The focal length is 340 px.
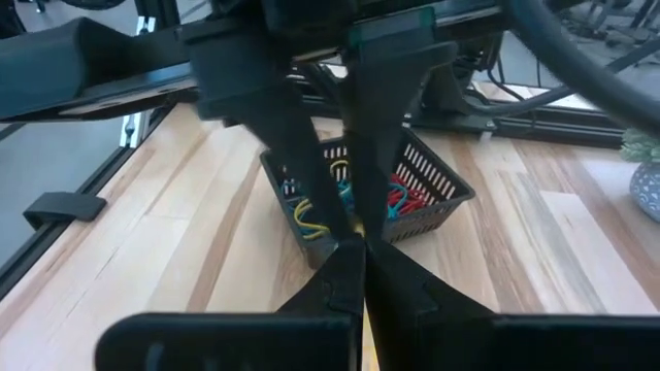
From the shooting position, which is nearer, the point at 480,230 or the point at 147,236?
the point at 147,236

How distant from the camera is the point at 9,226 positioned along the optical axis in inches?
11.02

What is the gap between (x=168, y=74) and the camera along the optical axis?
108 mm

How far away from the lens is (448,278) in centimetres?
27.6

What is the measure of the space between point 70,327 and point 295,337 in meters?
0.266

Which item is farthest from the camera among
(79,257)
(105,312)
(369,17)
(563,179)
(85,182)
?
(563,179)

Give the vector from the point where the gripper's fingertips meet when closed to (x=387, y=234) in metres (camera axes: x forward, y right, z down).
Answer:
(0.165, 0.035, 0.019)

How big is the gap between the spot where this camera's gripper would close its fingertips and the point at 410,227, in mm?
181

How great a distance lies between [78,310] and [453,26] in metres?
0.286

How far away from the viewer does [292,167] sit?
0.108 meters

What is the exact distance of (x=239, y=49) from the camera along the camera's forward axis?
3.74 inches

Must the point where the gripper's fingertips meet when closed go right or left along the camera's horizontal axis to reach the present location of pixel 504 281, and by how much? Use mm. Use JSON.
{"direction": "right", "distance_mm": 133}

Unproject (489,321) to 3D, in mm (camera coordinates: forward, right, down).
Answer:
(36, 17, 15)

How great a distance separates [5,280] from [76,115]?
22.4 cm

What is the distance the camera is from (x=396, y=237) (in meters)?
0.290

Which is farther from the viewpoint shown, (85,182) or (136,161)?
(136,161)

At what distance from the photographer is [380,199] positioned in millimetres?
117

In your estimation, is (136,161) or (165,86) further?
(136,161)

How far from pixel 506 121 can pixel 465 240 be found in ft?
0.769

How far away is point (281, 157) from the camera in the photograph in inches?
4.17

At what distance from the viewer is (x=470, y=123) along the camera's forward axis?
1.395ft

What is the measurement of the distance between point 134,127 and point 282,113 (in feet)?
1.148

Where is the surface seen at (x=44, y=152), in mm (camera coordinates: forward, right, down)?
(354, -307, -39)

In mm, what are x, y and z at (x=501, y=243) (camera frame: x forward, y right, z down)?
(309, 158, 51)

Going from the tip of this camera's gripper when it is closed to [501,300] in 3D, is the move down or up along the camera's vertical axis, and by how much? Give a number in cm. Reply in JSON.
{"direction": "down", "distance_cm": 7.1}

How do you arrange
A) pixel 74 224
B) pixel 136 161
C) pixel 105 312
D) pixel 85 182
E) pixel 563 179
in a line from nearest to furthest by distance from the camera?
1. pixel 105 312
2. pixel 74 224
3. pixel 85 182
4. pixel 136 161
5. pixel 563 179
